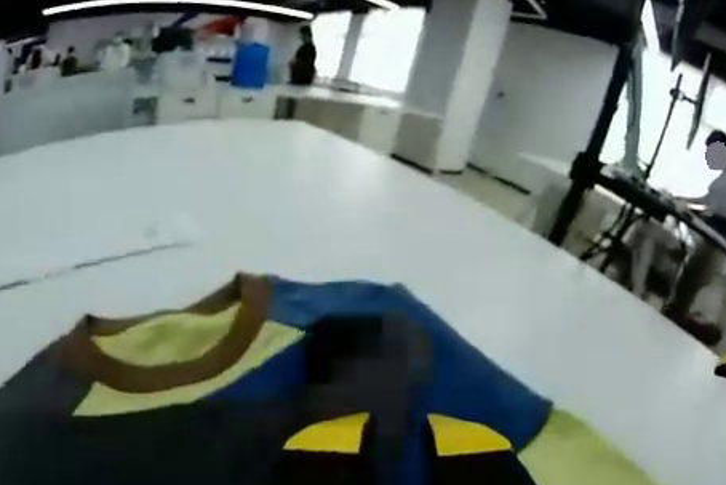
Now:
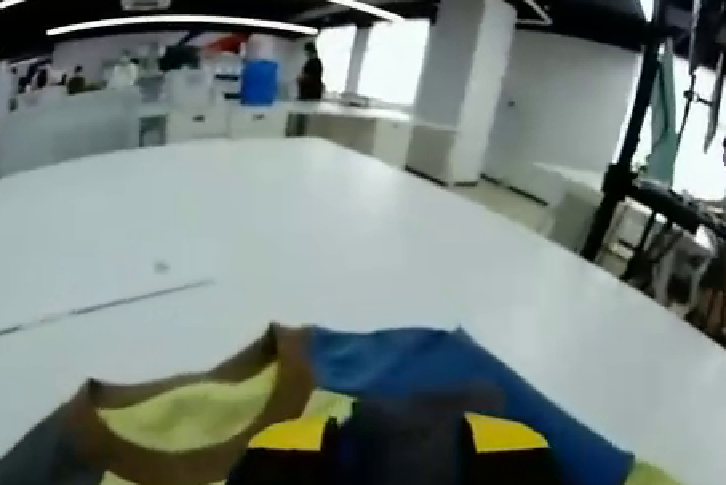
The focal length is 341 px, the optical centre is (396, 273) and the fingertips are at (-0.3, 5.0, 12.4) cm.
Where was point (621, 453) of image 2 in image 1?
[539, 400]
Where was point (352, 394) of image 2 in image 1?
[302, 328]
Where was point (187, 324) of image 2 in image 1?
[170, 274]
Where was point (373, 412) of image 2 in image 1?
[317, 341]
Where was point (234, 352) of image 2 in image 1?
[206, 295]
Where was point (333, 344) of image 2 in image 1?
[290, 291]
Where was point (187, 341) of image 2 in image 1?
[168, 288]
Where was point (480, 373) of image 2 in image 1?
[413, 319]
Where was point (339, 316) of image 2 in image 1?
[299, 271]
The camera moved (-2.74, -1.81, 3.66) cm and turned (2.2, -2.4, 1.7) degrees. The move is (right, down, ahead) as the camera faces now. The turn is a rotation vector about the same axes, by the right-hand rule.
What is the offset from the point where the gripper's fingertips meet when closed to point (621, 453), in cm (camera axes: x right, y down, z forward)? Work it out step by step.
Match in image 1: (539, 400)
Lens distortion: too large to triangulate
Depth by eye ≈ 14.0 cm
Right of the camera ≈ 12.6 cm
Down from the camera ≈ 10.1 cm
From the fingertips = (right, down, depth) − fingertips = (12.6, 10.1, 14.0) − (-0.3, 5.0, 12.4) = (12.9, 5.1, 1.6) cm
If I closed now, would that point be between the fingertips? no
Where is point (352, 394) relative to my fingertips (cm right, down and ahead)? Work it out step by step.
Match in image 1: (302, 328)
Lens distortion: small
Corrected for the turn = (302, 328) rotated by (-2.2, 2.4, -1.7) degrees = (318, 343)
Parallax in y = 343 − 394 = -51 px
Pixels from centre = 343 − 273 = 70 px
Depth = (focal length × move down − pixels from centre × move ahead) / parallax = (341 × (-1.81) − 70 × 3.66) / (-51) = (-617.21 − 256.2) / (-51) = -873.41 / (-51) = 17.1 cm
Right of the camera ≈ -2.3 cm
Down from the camera ≈ 6.4 cm
From the fingertips = (right, down, depth) − fingertips = (-2.3, 6.4, 17.1) − (-0.3, 5.0, 12.4) = (-2.0, 1.4, 4.7) cm
If I closed now, would that point be between the fingertips? no
